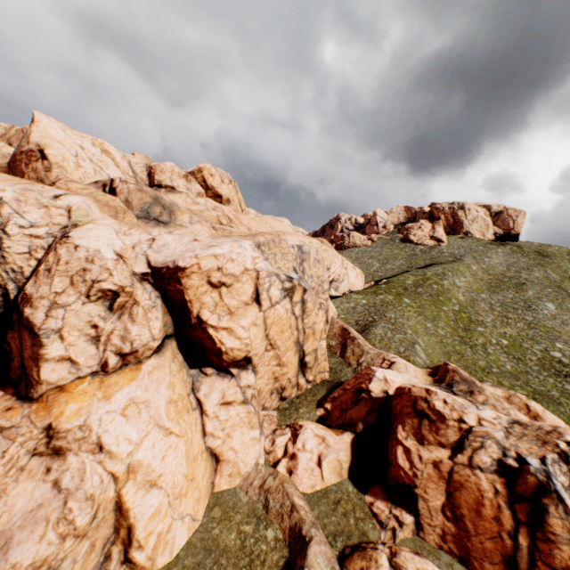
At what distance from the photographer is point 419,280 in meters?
54.3

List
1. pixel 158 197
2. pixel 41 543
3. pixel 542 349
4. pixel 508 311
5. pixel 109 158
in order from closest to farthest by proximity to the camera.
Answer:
pixel 41 543 → pixel 158 197 → pixel 109 158 → pixel 542 349 → pixel 508 311

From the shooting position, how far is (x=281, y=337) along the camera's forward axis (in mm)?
24750

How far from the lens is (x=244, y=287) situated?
22547mm

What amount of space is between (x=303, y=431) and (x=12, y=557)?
16398 millimetres

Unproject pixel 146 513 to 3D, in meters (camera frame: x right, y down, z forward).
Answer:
(-7.01, 11.56, 14.42)

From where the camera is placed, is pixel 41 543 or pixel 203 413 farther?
pixel 203 413

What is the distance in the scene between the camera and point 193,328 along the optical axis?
20688mm

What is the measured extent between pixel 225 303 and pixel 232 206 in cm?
3032

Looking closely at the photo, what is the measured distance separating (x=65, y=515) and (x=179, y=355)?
10261mm

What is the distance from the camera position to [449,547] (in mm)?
15648

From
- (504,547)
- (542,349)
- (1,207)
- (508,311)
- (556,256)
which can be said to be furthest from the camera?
(556,256)

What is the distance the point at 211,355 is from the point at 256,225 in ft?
85.2

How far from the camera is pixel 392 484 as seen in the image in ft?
60.8

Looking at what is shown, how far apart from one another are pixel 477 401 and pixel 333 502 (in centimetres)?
1666

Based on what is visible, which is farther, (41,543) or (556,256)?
(556,256)

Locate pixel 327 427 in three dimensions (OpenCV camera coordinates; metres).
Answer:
(3.55, 11.99, 23.91)

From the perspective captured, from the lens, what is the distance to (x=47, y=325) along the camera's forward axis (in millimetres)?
17094

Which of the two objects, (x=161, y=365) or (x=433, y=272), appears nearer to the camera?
(x=161, y=365)

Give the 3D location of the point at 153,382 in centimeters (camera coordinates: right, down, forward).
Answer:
(-844, 627, 1831)

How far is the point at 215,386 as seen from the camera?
20.8 metres

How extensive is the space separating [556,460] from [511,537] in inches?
193

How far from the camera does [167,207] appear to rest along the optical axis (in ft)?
97.2
